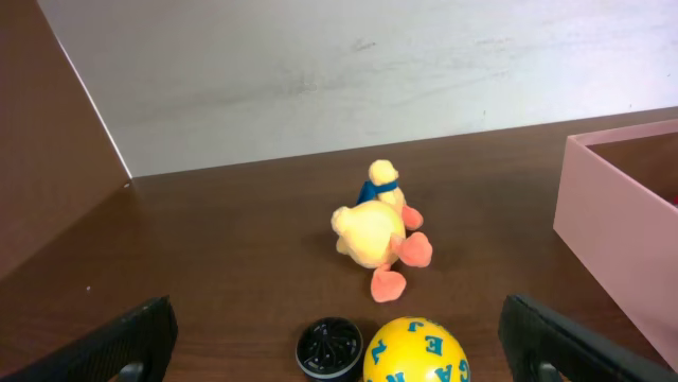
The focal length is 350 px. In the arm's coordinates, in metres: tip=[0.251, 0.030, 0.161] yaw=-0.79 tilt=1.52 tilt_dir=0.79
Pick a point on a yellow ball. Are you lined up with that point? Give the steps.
Yellow ball: at (415, 353)
Where the gripper would land if it went straight down: below the image
Offset right in the image ~ 0.027 m
Offset up in the image ~ 0.067 m
Image right, in the arm's axes = (cos(yaw), sin(yaw)) = (cos(-0.79), sin(-0.79)) = (0.704, -0.710)
Image up, in the arm's axes = (-sin(yaw), cos(yaw)) = (0.710, 0.704)
Move = offset right * image right + offset up * image up = 0.027 * (0.704, -0.710) + 0.067 * (0.710, 0.704) = (0.067, 0.028) m
New position = tip + move = (0.251, 0.030) + (0.067, 0.028) = (0.318, 0.058) m
Distance to move = sqrt(0.067**2 + 0.028**2) = 0.073 m
Lined up (within 0.02 m)? 0.073 >= 0.02, so no
